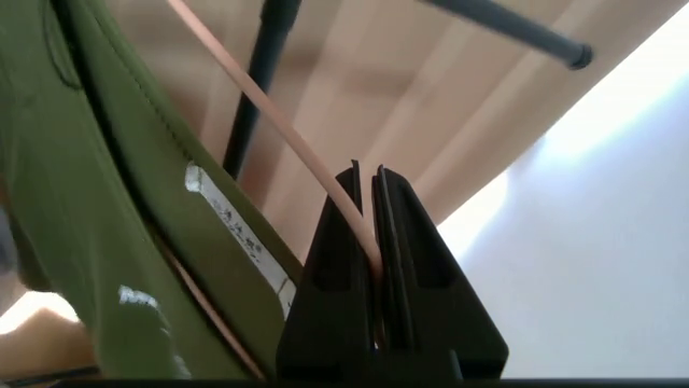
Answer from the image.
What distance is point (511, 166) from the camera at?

37.7 in.

